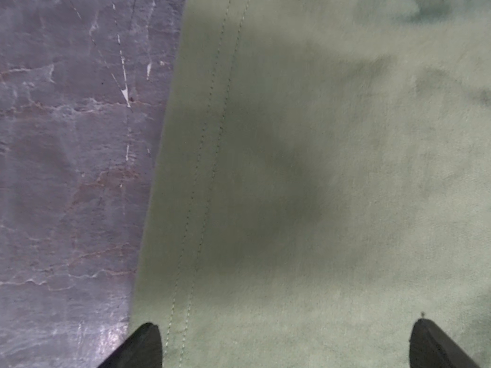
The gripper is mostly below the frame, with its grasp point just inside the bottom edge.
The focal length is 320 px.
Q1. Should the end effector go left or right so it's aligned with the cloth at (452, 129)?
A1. right

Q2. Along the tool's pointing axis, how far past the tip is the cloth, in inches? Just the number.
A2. 2.5

